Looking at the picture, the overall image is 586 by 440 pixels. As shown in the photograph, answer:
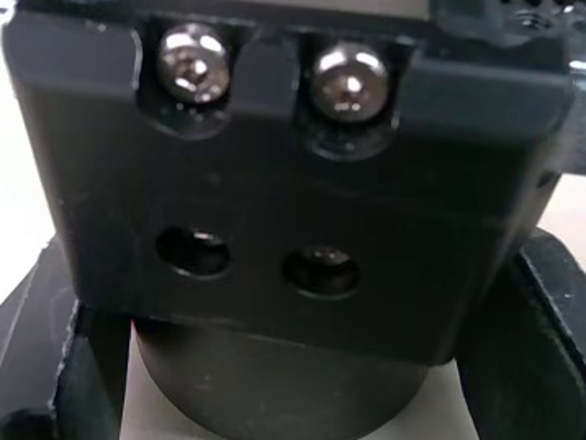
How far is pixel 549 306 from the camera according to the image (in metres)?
0.068

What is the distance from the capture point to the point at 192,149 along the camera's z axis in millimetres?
51

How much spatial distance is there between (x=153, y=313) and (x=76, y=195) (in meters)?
0.015

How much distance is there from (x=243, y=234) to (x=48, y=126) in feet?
0.060

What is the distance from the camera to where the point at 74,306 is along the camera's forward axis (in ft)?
0.219

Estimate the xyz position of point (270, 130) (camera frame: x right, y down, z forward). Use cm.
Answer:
(-0.2, -0.7, 5.0)

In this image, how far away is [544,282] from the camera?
2.76 inches

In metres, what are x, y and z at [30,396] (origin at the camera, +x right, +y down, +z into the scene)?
(-0.024, 0.016, 0.058)

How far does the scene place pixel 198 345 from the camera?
3.03 inches

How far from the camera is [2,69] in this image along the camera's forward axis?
0.058m

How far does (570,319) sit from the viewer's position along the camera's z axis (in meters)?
0.067

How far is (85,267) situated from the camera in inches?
2.31

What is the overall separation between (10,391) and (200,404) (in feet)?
0.105

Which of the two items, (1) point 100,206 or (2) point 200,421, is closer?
(1) point 100,206

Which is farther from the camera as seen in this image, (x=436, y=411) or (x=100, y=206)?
(x=436, y=411)

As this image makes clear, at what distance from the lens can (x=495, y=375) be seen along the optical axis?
77 millimetres

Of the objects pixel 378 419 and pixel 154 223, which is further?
pixel 378 419

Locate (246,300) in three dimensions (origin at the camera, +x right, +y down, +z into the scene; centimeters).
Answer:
(-0.4, 0.7, 5.9)

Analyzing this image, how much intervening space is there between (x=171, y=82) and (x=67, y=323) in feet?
0.097
